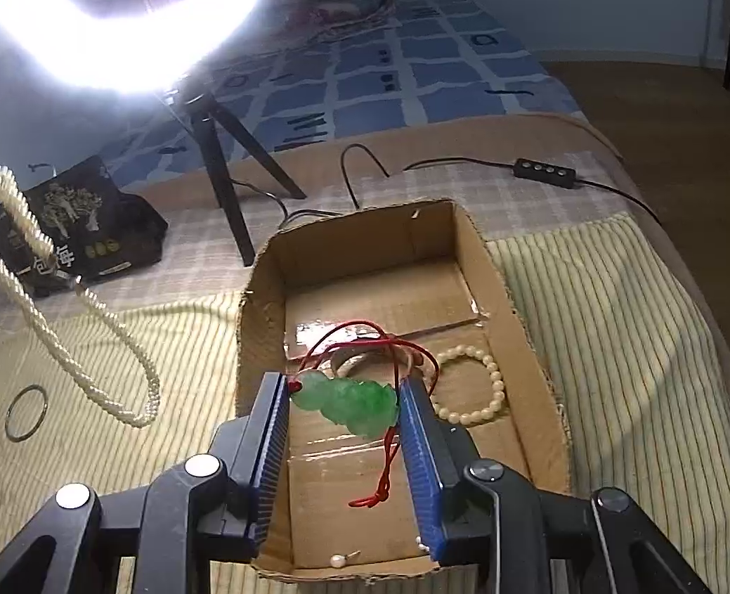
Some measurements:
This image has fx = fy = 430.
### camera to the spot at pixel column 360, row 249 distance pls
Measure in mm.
It's roughly 366 millimeters from the lens.

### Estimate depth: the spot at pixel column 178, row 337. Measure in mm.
The depth is 380 millimeters.

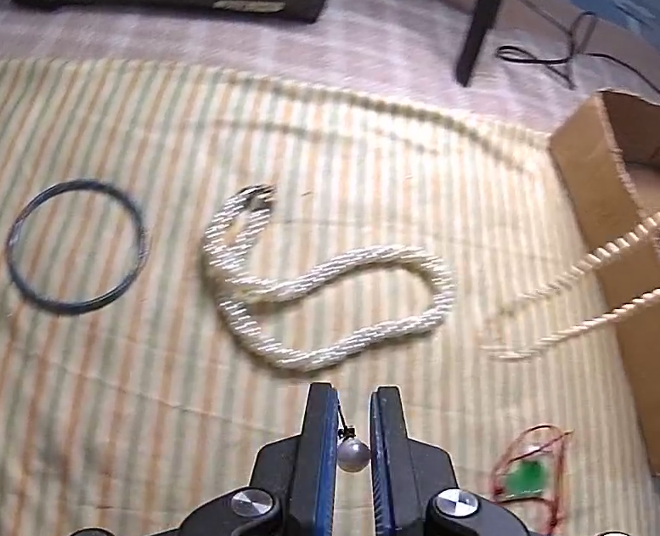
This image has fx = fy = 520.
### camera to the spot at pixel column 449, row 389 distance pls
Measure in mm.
It's roughly 247 millimeters from the lens.

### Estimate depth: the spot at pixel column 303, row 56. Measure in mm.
The depth is 334 millimeters.

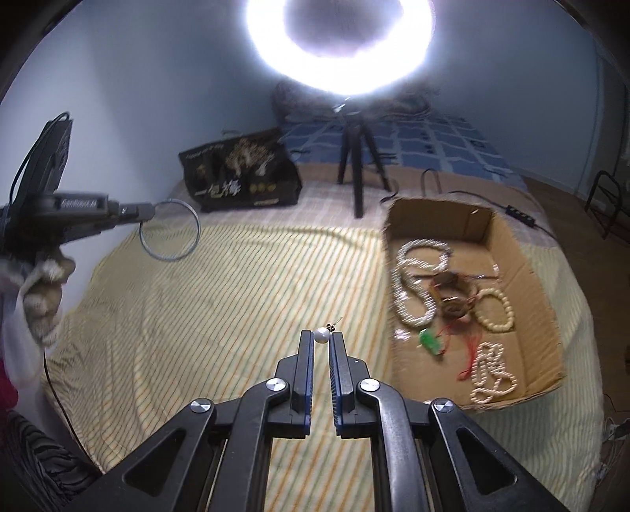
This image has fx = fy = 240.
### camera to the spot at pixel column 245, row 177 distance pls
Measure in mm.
It's roughly 418 millimeters from the lens.

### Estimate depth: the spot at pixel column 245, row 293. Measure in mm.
The depth is 309 millimeters.

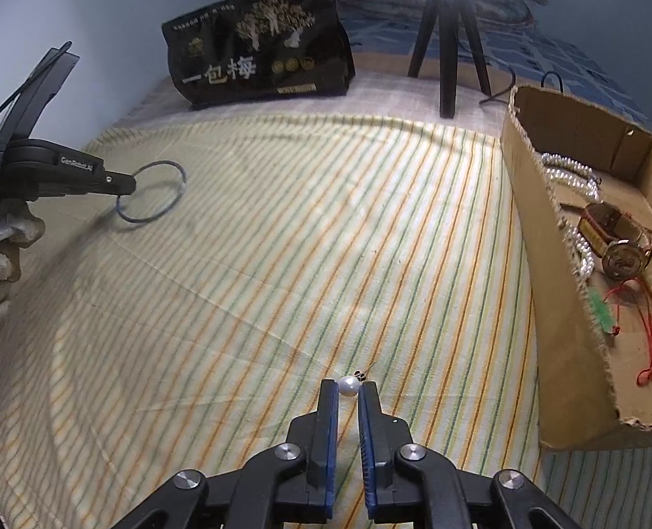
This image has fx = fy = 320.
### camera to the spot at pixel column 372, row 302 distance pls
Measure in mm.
It's roughly 165 millimeters from the lens.

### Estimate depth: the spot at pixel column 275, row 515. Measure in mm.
The depth is 55 millimeters.

